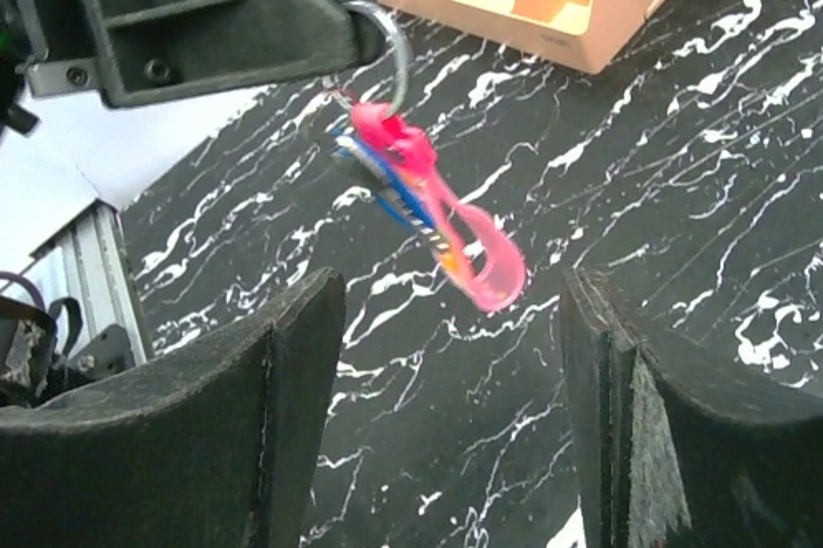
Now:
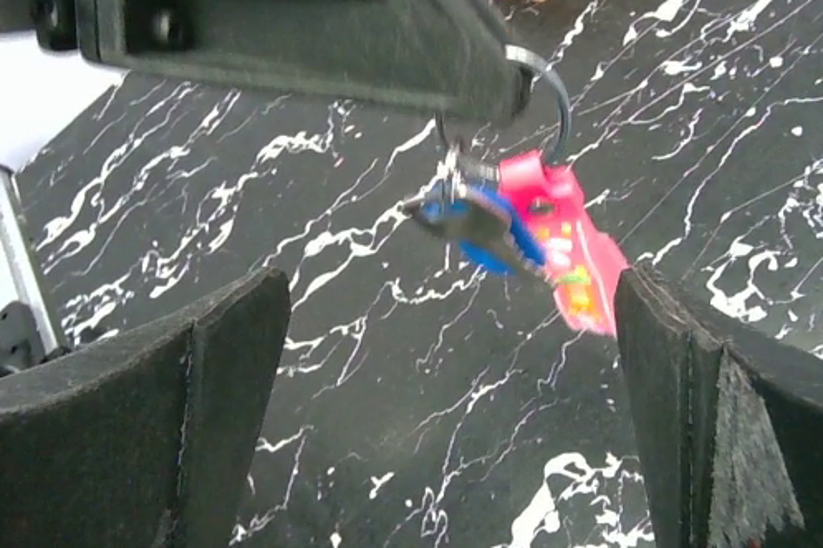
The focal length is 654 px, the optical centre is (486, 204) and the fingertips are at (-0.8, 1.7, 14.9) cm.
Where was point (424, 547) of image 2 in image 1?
out of view
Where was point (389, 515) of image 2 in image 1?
[435, 531]
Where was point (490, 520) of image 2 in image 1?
[527, 540]
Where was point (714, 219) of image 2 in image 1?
[744, 274]
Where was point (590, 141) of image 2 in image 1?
[633, 200]
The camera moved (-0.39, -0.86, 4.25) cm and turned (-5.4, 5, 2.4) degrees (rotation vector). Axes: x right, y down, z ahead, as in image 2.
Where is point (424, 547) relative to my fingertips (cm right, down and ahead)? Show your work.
In image 1: out of view, so can't triangulate
Depth ≈ 30.7 cm
Right of the camera = (x - centre x) · depth / focal length = (424 - 486) · 30.7 / 654 = -2.9 cm
Down from the camera = (y - centre y) · depth / focal length = (547 - 204) · 30.7 / 654 = 16.1 cm
Offset = (right, down, depth) - fingertips = (-2.9, 16.1, 30.7) - (-0.8, 1.7, 14.9) = (-2.1, 14.4, 15.8) cm
Between the fingers? no
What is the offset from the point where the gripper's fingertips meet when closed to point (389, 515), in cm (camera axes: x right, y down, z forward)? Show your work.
In image 1: (435, 531)
Lens distortion: small
Corrected for the turn = (435, 531) rotated by (5.4, -5, -2.4) degrees = (392, 463)
Parallax in y = 463 - 515 = -52 px
Pixels from centre = 463 - 204 = 259 px
Depth = (focal length · move down - pixels from centre · move ahead) / parallax = (654 · (-0.86) - 259 · 4.25) / (-52) = (-562.44 - 1100.75) / (-52) = -1663.19 / (-52) = 32.0 cm
Right of the camera = (x - centre x) · depth / focal length = (389 - 486) · 32.0 / 654 = -4.7 cm
Down from the camera = (y - centre y) · depth / focal length = (515 - 204) · 32.0 / 654 = 15.2 cm
Offset = (right, down, depth) - fingertips = (-4.7, 15.2, 32.0) - (-0.8, 1.7, 14.9) = (-3.9, 13.5, 17.1) cm
Between the fingers? no
